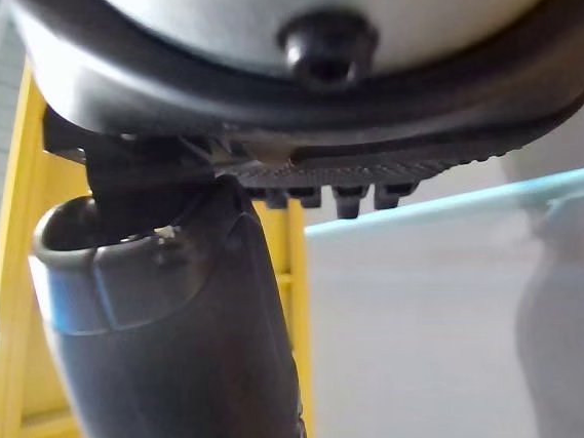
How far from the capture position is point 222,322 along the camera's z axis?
0.199ft

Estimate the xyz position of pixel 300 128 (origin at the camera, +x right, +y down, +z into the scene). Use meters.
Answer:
(0.002, -0.017, 0.061)

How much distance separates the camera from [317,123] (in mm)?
60

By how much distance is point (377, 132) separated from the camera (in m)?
0.061

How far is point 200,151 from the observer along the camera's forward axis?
0.220ft

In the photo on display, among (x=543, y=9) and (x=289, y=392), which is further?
(x=289, y=392)

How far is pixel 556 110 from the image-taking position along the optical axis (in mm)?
55

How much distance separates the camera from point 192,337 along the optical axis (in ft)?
0.192

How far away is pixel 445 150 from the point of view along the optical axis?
0.210 ft

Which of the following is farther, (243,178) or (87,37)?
(243,178)

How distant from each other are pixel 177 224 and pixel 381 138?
43mm

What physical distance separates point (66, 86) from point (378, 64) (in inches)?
2.18

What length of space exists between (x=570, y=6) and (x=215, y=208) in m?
0.069

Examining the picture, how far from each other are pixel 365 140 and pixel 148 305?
0.052 metres

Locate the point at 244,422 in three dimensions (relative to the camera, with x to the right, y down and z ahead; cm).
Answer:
(-1.0, 4.3, 6.5)

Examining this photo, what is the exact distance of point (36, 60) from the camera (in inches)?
1.90

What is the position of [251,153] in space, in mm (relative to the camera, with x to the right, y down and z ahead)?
(-9, -14, 69)

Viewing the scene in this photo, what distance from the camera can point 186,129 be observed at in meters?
0.062

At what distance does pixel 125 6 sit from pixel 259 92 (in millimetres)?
26

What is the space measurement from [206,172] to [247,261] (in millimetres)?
21

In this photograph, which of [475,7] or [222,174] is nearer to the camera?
[475,7]
